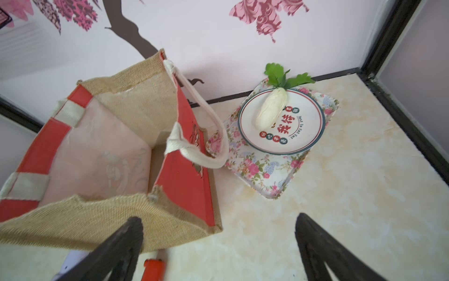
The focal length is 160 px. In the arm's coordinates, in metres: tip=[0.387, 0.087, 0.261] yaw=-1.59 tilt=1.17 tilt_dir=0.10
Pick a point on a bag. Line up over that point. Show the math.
Bag: at (116, 161)
Spot straight below the gripper: (255, 258)
Error right in the image: about -0.290 m
Error up in the image: about 0.165 m
Image right, in the arm's axes = (cos(yaw), sin(yaw)) = (cos(-1.59), sin(-1.59)) = (-0.019, -1.000)
Image up, in the arm's axes = (-sin(yaw), cos(yaw)) = (1.000, -0.019)
Move = error right * image right + error up * image up = -0.290 * (-0.019, -1.000) + 0.165 * (1.000, -0.019) = (0.171, 0.287) m
New position = tip + move = (0.387, 0.087) + (0.171, 0.287) = (0.558, 0.374) m
Distance to move = sqrt(0.171^2 + 0.287^2) = 0.334 m
Lined up before moving (within 0.02 m)? 0.334 >= 0.02, so no
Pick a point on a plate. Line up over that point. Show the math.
Plate: at (297, 130)
Spot straight below the gripper: (255, 258)
Error right in the image: about 0.133 m
Error up in the image: about 0.231 m
Image right, in the arm's axes = (cos(yaw), sin(yaw)) = (cos(-1.59), sin(-1.59)) = (-0.019, -1.000)
Image up, in the arm's axes = (-sin(yaw), cos(yaw)) = (1.000, -0.019)
Move = error right * image right + error up * image up = 0.133 * (-0.019, -1.000) + 0.231 * (1.000, -0.019) = (0.228, -0.137) m
New position = tip + move = (0.387, 0.087) + (0.228, -0.137) = (0.615, -0.050) m
Distance to move = sqrt(0.228^2 + (-0.137)^2) = 0.266 m
Lined up before moving (within 0.02 m)? 0.266 >= 0.02, so no
